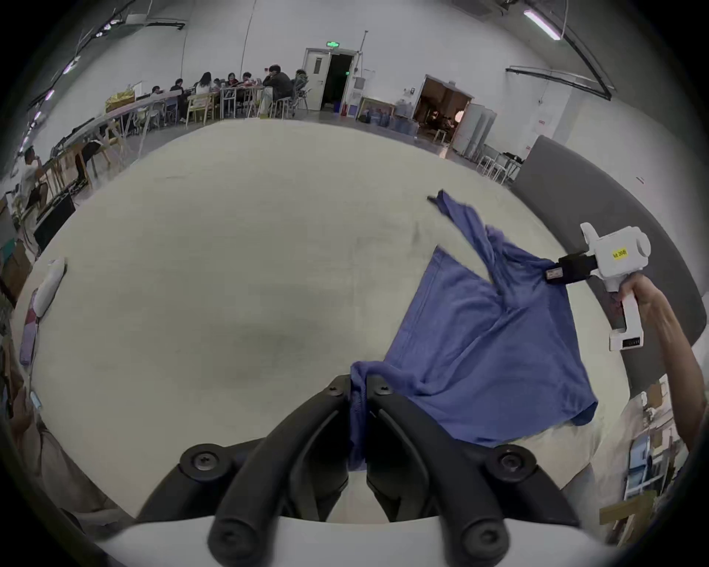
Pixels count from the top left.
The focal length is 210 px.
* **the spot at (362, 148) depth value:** 73 cm
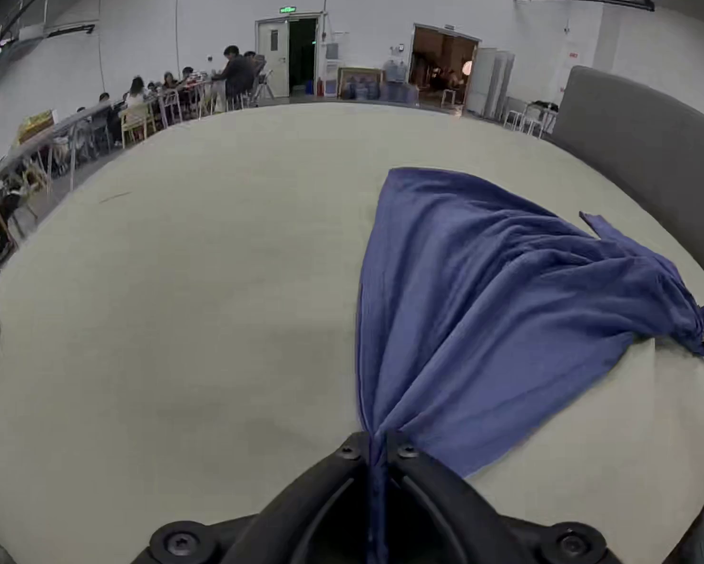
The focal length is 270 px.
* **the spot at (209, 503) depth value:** 10 cm
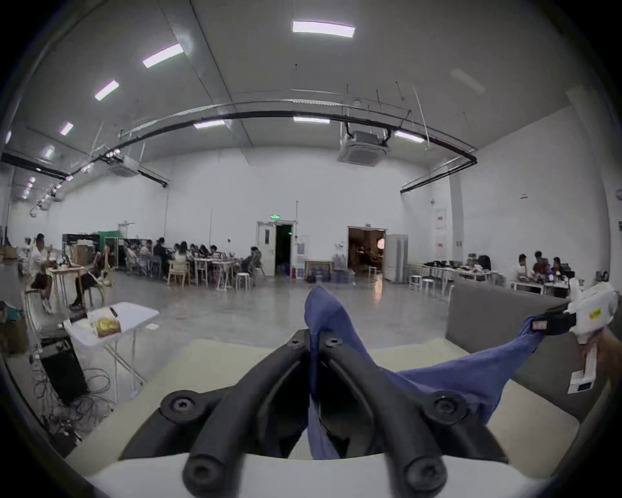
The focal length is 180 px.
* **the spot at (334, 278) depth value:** 637 cm
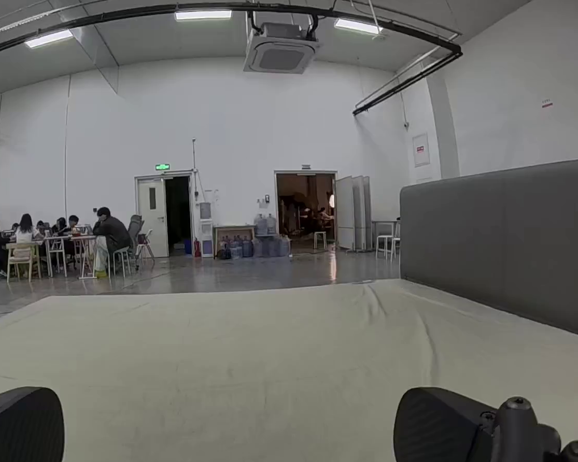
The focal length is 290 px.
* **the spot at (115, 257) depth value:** 461 cm
